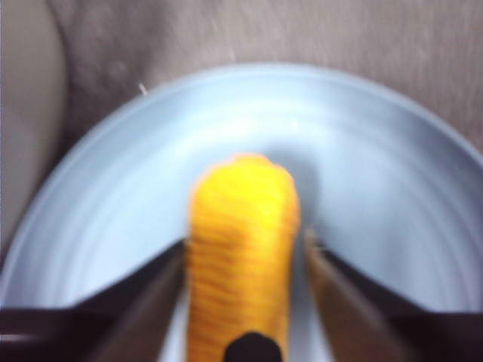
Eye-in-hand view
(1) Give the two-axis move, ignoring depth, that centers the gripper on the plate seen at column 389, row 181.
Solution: 6.0 cm to the right, 2.0 cm up.
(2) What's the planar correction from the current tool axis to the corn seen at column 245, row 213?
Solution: 0.1 cm to the left, 1.9 cm up.
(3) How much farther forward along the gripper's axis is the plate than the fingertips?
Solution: Around 1.8 cm.
